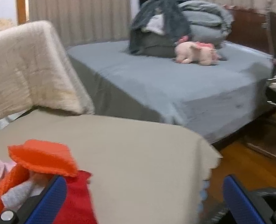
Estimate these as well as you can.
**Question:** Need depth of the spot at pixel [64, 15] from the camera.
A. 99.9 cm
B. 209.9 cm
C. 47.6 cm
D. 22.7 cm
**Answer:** B

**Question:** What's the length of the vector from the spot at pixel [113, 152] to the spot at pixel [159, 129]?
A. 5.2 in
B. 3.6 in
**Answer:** A

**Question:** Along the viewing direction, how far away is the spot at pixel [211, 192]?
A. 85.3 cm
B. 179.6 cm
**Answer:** A

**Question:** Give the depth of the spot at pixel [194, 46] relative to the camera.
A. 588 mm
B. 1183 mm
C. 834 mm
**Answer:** B

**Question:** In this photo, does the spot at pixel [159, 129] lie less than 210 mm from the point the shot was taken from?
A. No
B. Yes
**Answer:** A

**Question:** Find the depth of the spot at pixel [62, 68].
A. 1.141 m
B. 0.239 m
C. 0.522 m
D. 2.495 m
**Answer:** C

